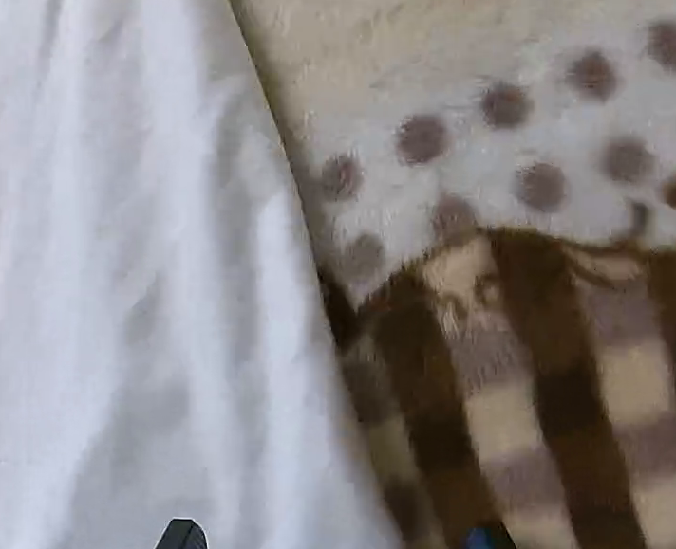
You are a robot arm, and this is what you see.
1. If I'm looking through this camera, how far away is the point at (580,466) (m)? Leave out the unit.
0.128
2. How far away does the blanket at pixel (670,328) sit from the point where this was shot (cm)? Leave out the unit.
12.0
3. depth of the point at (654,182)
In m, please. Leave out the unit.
0.120
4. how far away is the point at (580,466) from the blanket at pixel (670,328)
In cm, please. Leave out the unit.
4.0
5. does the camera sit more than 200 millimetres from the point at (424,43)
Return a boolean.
false
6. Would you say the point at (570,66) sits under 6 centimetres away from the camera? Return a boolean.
false
